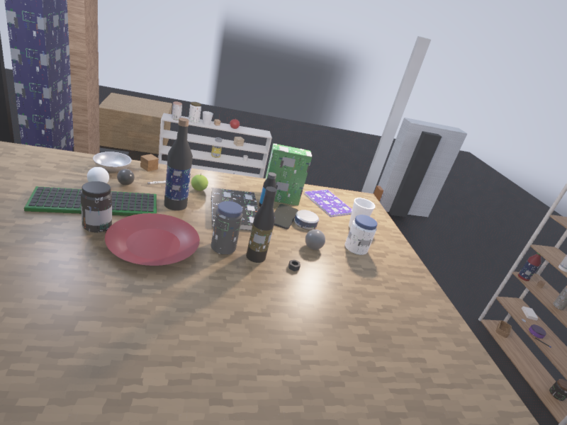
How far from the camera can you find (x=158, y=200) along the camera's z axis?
4.266 feet

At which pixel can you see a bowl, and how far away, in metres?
(112, 161), 1.454 metres

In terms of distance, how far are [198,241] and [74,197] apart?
42.1 centimetres

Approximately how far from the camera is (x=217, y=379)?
770 mm

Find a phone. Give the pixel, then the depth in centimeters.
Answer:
(284,216), 138.3 centimeters

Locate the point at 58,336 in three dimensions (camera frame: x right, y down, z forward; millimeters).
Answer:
(-455, 250, 774)

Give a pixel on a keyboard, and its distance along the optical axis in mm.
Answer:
(72,202), 1154 mm

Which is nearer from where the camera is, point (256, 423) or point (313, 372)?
point (256, 423)

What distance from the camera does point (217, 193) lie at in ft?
4.59

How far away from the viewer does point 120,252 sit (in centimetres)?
100.8

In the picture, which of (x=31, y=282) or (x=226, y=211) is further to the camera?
(x=226, y=211)

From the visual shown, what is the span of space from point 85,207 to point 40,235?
13.5 cm

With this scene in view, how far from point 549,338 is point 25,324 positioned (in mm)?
2660

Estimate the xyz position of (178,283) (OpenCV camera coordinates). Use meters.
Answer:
(-0.269, 0.182, 0.979)

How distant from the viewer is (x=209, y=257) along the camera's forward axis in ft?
3.60

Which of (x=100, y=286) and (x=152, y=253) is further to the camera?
(x=152, y=253)

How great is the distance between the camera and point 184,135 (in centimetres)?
117.0

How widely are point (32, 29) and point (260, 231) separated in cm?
190.7

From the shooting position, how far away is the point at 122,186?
1.33 meters

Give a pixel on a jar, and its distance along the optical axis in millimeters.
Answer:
(227, 227), 1070 millimeters

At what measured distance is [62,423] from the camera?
63.5 centimetres
